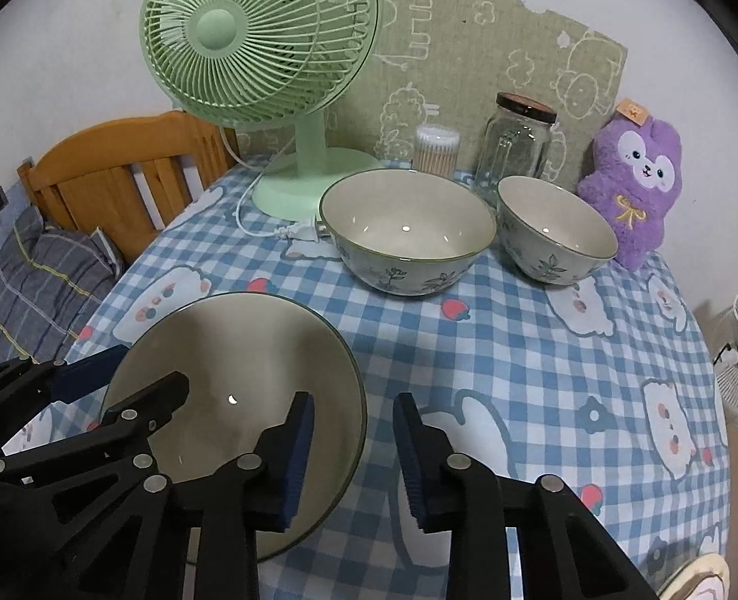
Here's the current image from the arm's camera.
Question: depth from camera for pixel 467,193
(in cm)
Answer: ~24 cm.

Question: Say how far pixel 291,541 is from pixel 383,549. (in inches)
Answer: ~3 in.

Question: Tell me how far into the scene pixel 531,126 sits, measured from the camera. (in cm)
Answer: ~27 cm.

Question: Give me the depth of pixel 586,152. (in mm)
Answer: ~334 mm.

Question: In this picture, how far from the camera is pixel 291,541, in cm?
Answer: ~8 cm.

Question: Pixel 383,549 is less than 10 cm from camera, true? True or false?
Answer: False.

